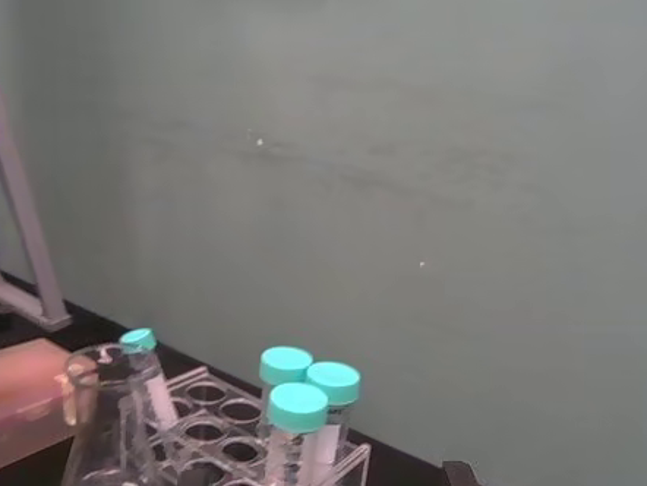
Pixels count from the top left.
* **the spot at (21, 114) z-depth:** 1.31 meters
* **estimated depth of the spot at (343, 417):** 0.35 meters
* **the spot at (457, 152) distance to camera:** 0.79 meters
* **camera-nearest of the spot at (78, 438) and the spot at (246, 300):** the spot at (78, 438)
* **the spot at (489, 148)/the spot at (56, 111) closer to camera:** the spot at (489, 148)
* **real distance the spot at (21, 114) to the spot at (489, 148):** 1.07 meters
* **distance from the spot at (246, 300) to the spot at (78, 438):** 0.77 meters
